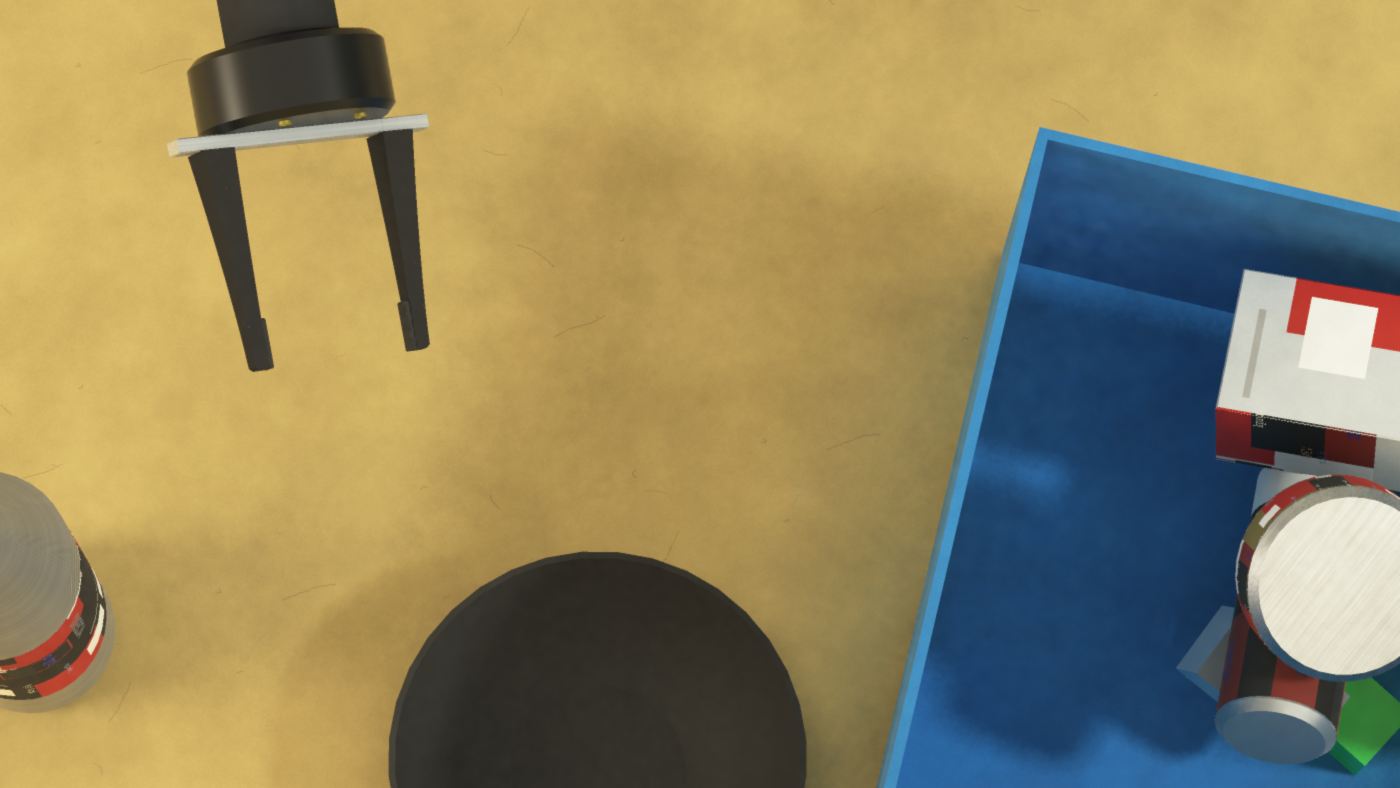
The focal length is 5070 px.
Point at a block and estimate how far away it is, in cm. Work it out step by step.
Pixel: (1364, 723)
Opposite edges: (1330, 752), (1385, 690)
Apparent size = sqrt((1385 - 1330)**2 + (752 - 690)**2) = 83 px
True size ~ 3.8 cm
Depth = focal length * true size / apparent size = 5070 * 3.8 / 83 = 232.1 cm
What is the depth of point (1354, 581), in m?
2.149
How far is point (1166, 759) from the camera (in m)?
2.321
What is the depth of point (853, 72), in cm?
239.1
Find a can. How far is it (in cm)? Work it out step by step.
Pixel: (1325, 577)
Opposite edges: (1317, 476), (1317, 678)
Apparent size = 678 - 476 = 202 px
True size ~ 8.6 cm
Depth = focal length * true size / apparent size = 5070 * 8.6 / 202 = 215.9 cm
